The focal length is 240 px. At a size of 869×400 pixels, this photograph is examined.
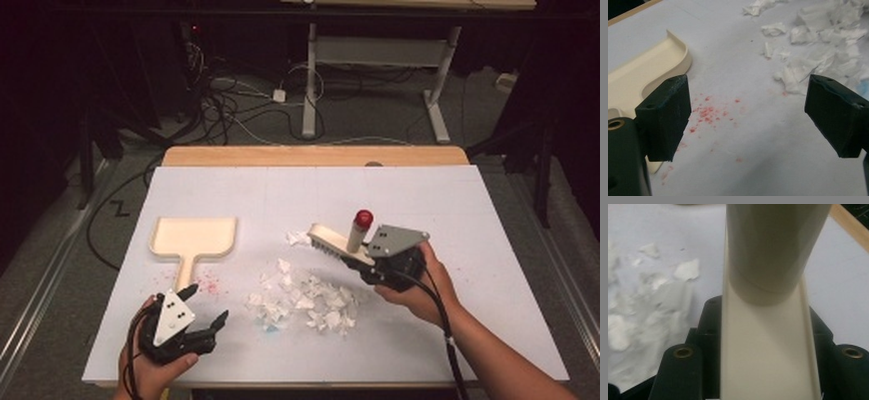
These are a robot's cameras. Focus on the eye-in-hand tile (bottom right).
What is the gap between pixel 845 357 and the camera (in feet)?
0.231

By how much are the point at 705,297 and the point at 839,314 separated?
154 mm

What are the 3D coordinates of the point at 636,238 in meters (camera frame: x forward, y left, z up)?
(0.254, 0.110, 0.069)

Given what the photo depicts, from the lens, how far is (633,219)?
268 millimetres

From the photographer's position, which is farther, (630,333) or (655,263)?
(655,263)

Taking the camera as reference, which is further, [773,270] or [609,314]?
[609,314]

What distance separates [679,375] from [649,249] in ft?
0.707

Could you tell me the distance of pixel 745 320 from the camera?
82mm

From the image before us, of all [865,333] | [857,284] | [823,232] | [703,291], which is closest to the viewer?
[703,291]

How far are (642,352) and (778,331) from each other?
0.140m

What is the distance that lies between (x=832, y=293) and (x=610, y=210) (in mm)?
278

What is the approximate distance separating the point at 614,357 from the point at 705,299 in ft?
0.307

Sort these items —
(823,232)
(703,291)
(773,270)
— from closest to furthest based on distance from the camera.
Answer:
(773,270)
(703,291)
(823,232)

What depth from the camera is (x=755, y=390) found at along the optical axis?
0.068 meters

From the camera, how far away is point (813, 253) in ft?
1.072

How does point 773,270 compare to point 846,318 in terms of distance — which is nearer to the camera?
point 773,270

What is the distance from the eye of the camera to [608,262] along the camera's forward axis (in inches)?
8.80

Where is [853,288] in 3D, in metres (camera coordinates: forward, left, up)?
(0.306, -0.148, 0.018)

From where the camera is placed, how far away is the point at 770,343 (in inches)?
3.05

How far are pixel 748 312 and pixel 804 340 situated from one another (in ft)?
0.070

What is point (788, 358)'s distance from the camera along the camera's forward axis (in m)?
0.074

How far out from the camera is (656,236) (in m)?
0.263

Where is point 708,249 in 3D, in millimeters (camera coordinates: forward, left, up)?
(274, 35, 61)
